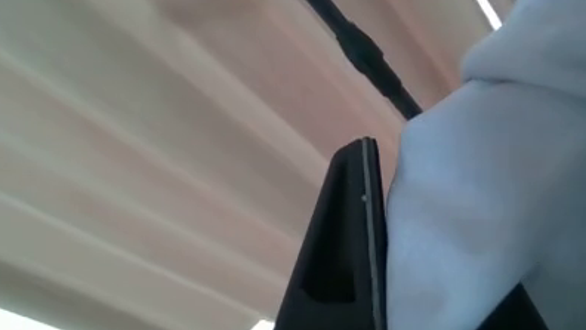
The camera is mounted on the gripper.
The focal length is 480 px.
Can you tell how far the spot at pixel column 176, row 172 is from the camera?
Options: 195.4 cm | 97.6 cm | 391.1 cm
97.6 cm
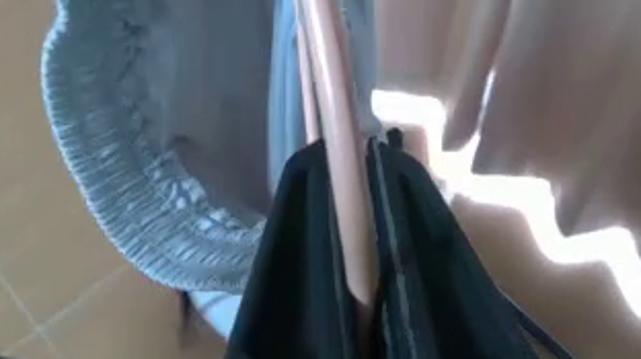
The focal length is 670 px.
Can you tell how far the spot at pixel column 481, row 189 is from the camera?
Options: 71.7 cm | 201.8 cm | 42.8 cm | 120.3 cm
120.3 cm
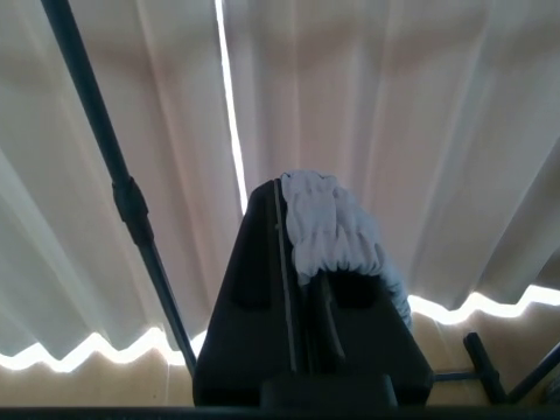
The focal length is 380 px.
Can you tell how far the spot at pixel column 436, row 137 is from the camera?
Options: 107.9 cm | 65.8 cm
65.8 cm
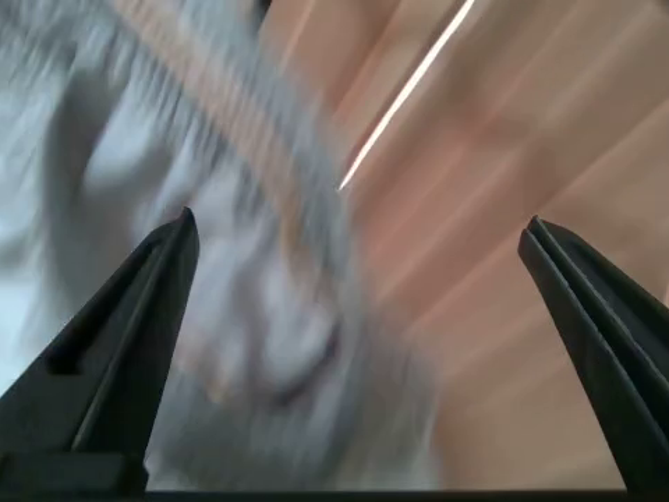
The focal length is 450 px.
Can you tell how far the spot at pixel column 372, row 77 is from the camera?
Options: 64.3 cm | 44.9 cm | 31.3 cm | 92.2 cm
64.3 cm
